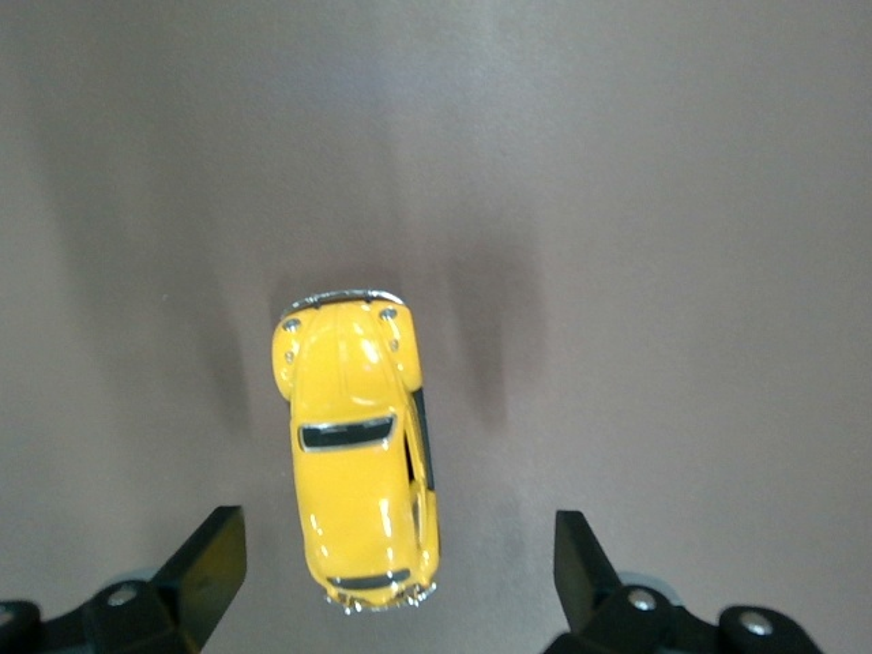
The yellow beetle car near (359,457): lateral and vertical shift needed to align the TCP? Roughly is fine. left 13 mm, up 23 mm
